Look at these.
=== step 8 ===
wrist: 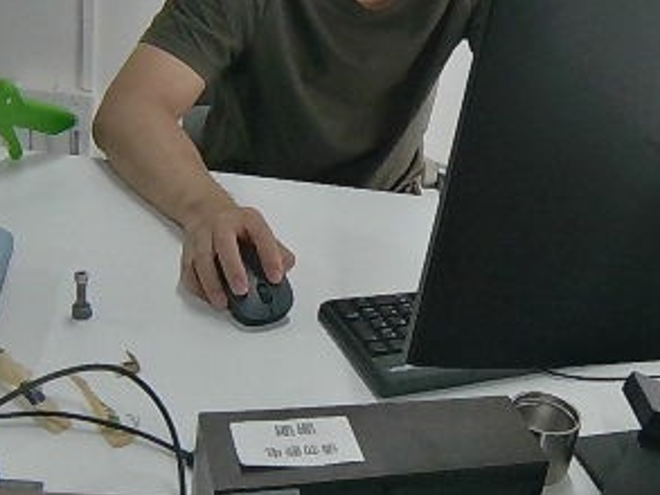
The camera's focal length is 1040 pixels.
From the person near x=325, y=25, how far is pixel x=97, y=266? 0.510 meters
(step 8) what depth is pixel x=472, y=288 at 0.639 meters
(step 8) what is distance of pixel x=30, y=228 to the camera 1.056 meters
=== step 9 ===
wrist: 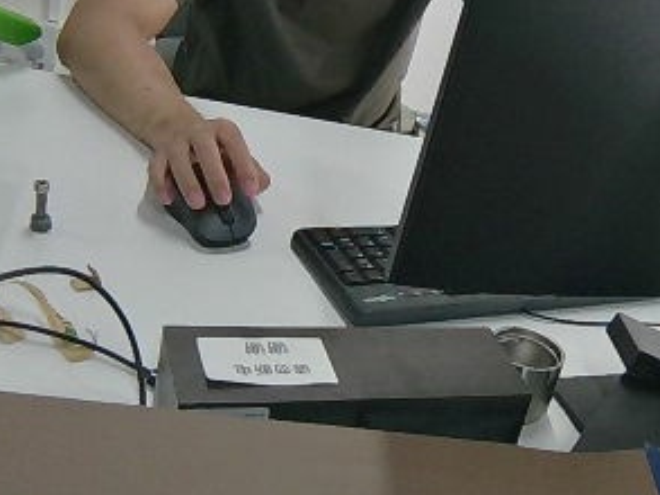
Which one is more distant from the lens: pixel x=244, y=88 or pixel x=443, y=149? pixel x=244, y=88
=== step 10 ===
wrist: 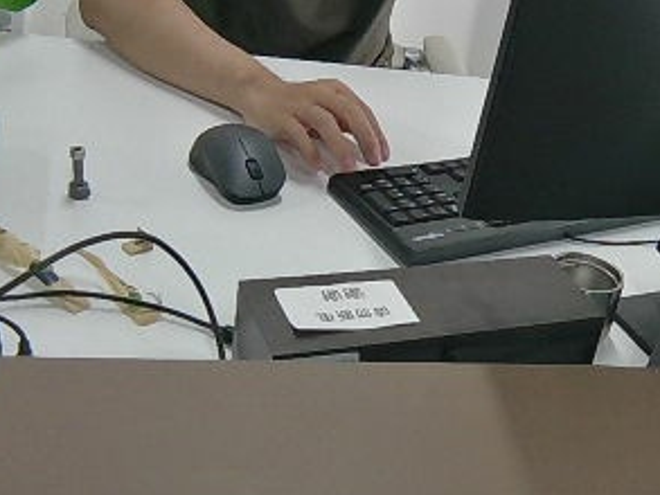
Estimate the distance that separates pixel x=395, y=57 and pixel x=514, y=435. 1.157 meters
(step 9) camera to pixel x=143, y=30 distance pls 1.192 meters
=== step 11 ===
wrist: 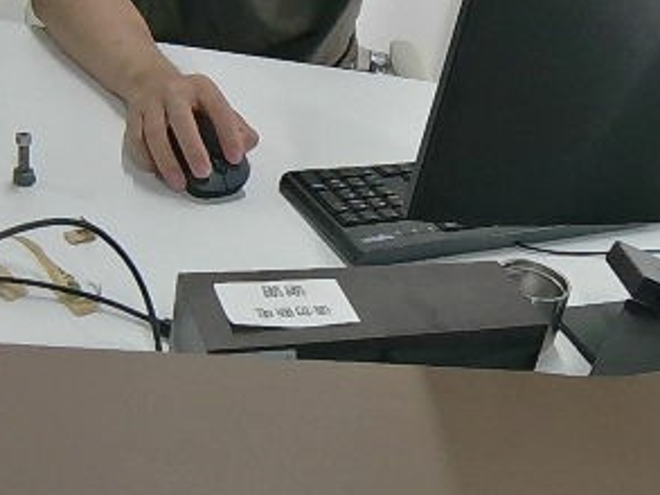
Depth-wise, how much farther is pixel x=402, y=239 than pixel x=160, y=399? 0.347 meters
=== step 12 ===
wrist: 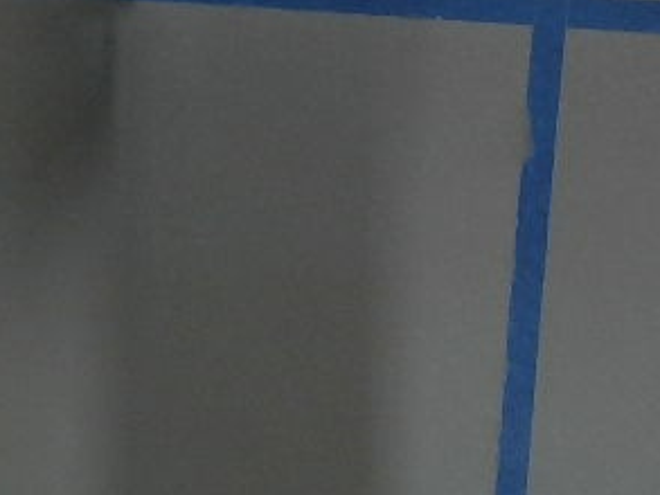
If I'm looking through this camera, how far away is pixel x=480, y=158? 0.311 meters
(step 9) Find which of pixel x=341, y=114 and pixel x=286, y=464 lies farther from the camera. pixel x=341, y=114
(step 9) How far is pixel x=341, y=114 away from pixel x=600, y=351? 0.675 meters
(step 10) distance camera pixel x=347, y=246 0.845 meters
